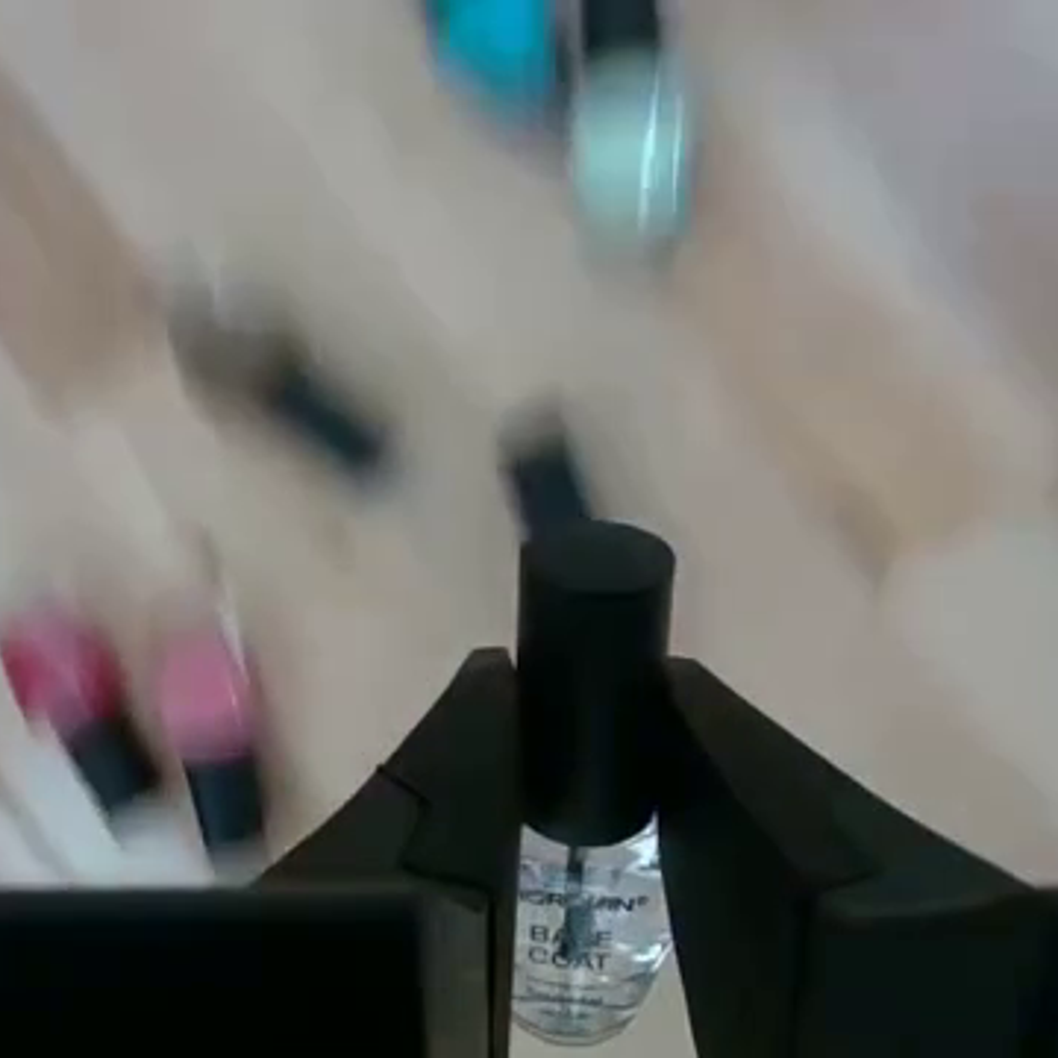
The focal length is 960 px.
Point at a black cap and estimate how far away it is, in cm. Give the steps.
Position in the image: (598, 562)
Endpoints: (584, 845), (600, 522)
Apparent size = √((600 - 584)² + (845 - 522)²) = 323 px
True size ≈ 3.2 cm
Distance = focal length · true size / apparent size = 960 · 3.2 / 323 = 9.5 cm
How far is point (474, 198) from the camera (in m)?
0.21
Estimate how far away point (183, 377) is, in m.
0.24
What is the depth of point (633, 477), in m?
0.21
